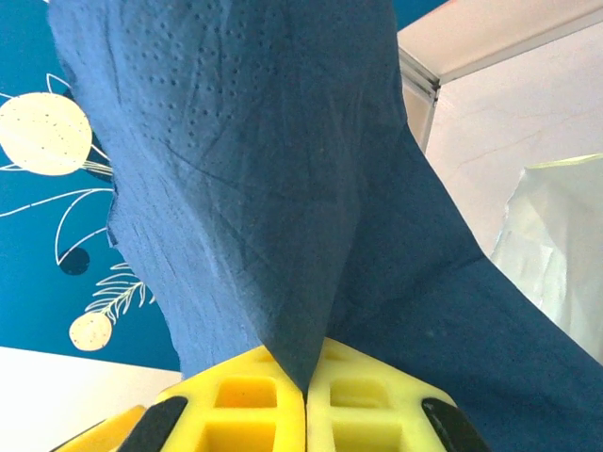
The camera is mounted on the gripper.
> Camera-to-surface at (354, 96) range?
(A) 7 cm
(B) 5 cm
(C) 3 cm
A
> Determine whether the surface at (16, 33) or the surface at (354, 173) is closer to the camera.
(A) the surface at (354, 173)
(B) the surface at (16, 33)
A
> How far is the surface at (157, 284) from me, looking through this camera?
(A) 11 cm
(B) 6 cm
A
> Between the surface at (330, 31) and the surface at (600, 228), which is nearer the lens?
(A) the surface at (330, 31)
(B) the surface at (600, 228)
A
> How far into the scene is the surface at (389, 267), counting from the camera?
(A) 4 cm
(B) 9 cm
B
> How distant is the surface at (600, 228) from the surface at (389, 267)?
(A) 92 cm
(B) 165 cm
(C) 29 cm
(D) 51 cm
C
